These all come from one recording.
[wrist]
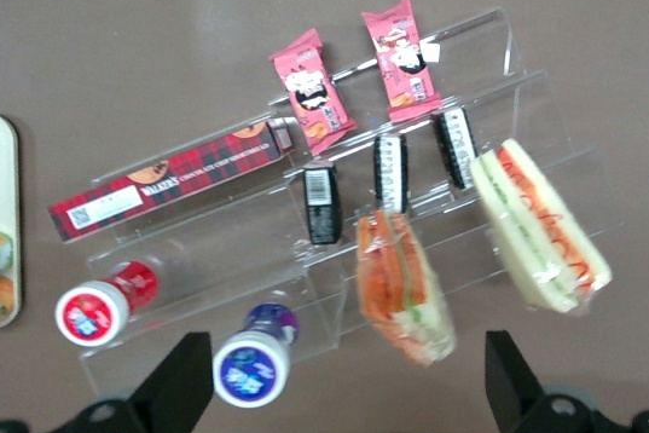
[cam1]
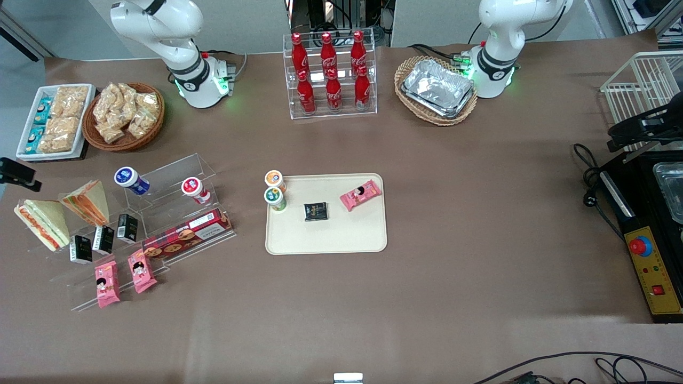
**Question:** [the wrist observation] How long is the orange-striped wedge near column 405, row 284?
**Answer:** Probably 14.2 centimeters.

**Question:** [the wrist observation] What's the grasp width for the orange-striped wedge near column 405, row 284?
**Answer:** About 5.8 centimeters across.

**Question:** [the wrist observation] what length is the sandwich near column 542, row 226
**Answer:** It's about 14.7 centimeters long.

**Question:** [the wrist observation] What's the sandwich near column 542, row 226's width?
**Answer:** It's about 6.9 centimeters across.

